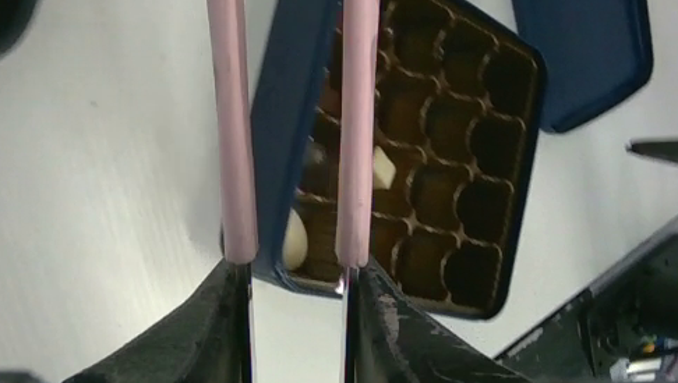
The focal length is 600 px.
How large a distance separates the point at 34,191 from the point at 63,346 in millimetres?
76

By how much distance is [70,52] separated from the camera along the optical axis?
276 mm

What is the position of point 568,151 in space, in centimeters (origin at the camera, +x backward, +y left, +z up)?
(-53.5, -19.9, 3.5)

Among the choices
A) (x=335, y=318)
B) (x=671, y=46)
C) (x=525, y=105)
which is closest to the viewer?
(x=335, y=318)

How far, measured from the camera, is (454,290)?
1.265 feet

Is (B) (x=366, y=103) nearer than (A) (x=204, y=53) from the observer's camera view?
Yes

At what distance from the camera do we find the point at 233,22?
0.11 m

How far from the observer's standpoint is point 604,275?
58.6 centimetres

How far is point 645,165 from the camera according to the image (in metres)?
0.62

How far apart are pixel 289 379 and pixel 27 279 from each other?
166mm

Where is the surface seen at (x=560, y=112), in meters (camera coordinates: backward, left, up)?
(-0.518, -0.186, 0.067)

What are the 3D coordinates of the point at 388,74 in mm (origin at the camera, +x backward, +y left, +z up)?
(-343, -27, 67)

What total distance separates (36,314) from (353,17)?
0.24 metres

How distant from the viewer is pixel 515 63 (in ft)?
1.32

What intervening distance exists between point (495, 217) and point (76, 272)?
0.867ft

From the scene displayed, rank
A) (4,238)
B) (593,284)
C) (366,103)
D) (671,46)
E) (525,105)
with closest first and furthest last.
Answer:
(366,103) < (4,238) < (525,105) < (593,284) < (671,46)

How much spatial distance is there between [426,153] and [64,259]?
206mm

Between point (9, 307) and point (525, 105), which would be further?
point (525, 105)

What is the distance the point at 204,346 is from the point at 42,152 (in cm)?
22.4

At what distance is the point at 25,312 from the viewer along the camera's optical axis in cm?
27.2

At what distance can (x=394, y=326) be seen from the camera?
95 mm

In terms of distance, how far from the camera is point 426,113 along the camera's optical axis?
37.0 cm

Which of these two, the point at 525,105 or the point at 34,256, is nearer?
the point at 34,256
